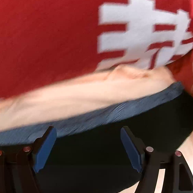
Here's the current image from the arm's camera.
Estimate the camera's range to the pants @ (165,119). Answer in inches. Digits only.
9.2
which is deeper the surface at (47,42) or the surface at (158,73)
surface at (158,73)
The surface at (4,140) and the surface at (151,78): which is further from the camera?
surface at (151,78)
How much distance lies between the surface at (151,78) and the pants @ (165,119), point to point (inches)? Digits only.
5.1
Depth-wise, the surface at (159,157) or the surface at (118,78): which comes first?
surface at (159,157)
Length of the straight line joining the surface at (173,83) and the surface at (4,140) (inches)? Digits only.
19.1
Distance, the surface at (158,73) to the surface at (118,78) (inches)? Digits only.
5.9
